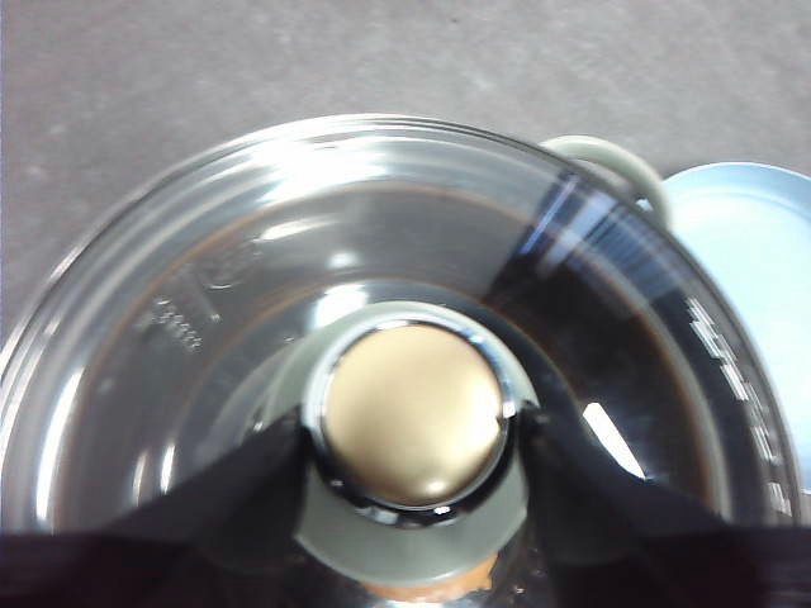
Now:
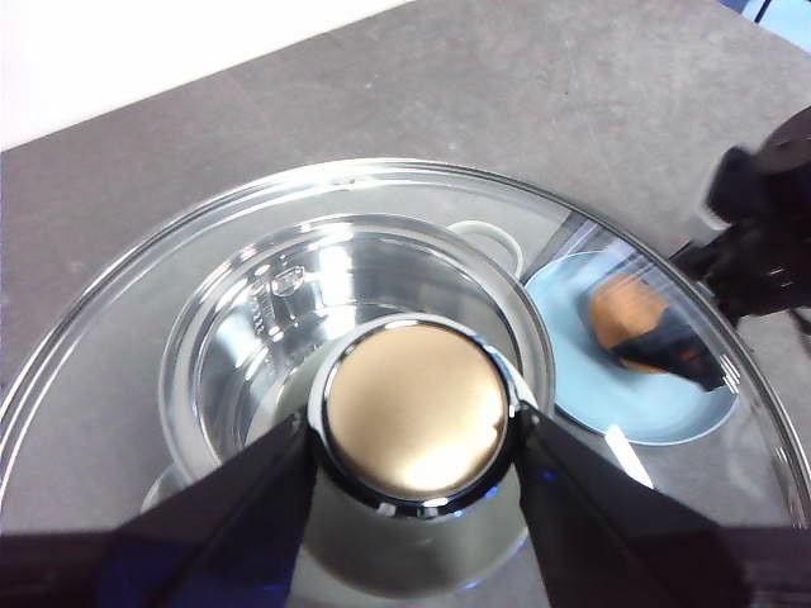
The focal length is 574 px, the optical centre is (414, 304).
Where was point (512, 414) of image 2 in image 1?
on the gripper
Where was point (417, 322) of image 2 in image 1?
moved
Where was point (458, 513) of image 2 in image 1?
moved
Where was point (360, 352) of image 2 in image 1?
moved
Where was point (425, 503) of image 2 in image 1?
moved
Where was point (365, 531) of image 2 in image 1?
moved
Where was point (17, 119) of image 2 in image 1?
out of view
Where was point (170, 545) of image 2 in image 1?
on the gripper
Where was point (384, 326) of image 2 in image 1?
moved
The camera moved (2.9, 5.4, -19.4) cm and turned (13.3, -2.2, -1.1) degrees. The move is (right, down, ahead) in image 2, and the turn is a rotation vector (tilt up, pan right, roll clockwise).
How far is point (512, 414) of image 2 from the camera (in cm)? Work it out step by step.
Match in image 1: it moves with the camera, so can't triangulate
Depth ≈ 12.0 cm
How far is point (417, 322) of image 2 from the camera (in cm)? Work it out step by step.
Match in image 1: it moved, so can't triangulate
Depth ≈ 12.2 cm
